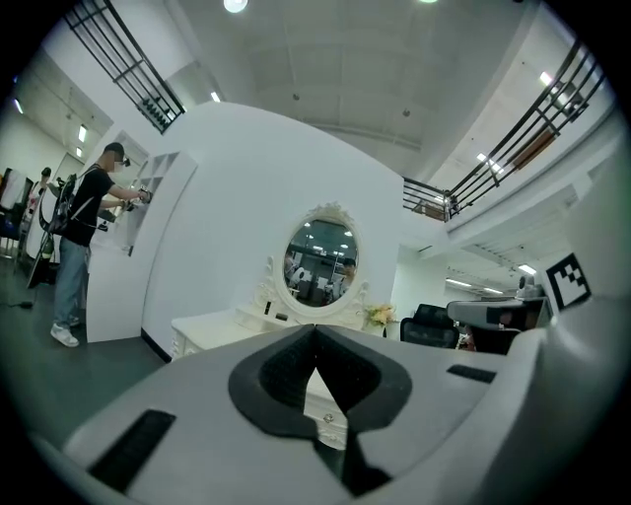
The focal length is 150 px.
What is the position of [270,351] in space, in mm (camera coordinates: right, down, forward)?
(-23, 52, 68)

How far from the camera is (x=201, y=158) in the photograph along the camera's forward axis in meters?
1.235

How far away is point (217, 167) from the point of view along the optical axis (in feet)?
3.851

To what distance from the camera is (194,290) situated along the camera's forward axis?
0.928 m

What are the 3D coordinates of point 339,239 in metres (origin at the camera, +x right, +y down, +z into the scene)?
(0.153, -0.085, 0.923)

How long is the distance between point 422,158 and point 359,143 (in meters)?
2.099

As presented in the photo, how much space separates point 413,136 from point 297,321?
5665 mm

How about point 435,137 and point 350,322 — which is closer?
point 350,322

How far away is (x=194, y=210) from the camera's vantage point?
1.084 m

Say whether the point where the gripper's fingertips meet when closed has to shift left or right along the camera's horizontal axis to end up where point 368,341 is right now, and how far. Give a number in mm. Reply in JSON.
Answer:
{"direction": "right", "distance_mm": 22}

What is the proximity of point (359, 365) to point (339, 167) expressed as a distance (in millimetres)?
1229

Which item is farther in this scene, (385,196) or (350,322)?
(385,196)

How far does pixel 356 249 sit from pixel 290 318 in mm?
566

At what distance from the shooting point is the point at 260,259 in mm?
920

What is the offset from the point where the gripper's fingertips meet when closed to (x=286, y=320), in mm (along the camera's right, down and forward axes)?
(-163, 311, 646)

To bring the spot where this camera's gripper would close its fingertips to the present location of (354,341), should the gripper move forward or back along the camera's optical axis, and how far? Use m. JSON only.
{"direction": "back", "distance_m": 0.034}

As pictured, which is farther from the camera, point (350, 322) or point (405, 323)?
point (405, 323)

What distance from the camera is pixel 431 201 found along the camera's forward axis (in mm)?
2795

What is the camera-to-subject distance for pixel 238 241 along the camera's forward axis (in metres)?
0.969

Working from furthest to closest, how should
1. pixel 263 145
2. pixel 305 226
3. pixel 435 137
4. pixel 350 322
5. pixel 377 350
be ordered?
pixel 435 137 → pixel 263 145 → pixel 305 226 → pixel 350 322 → pixel 377 350

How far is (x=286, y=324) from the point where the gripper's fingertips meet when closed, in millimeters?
697

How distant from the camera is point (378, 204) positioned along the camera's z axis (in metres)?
0.958

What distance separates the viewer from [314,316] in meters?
0.789

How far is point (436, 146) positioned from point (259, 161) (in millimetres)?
4861

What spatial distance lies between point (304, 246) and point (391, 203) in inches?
27.04

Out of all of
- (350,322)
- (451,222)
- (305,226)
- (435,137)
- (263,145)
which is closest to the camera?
(350,322)

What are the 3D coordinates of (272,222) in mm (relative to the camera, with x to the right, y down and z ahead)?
(-287, -204, 974)
